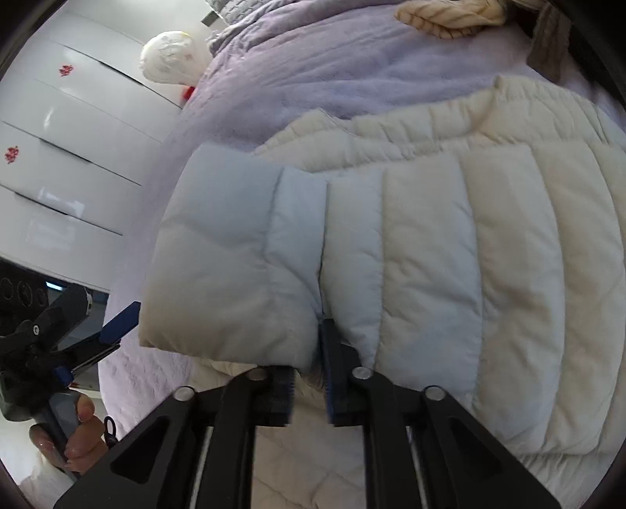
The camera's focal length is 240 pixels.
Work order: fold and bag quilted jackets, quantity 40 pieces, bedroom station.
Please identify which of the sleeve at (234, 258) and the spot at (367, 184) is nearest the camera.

sleeve at (234, 258)

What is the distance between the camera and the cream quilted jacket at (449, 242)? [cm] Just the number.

11.0

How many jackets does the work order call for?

40 pieces

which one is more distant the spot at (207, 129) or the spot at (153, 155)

spot at (153, 155)

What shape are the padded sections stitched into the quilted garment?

They are long, narrow strips with puffy, rounded surfaces.

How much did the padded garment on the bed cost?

The photo doesn't show a price, so I can't tell what it cost.

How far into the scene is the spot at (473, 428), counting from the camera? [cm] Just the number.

4.5

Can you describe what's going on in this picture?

A black two-jawed gripper is holding part of a cream quilted garment spread on pale purple bedding. A hand gripping a dark handheld device is visible at the left, and glossy white drawers stand beyond the bed.

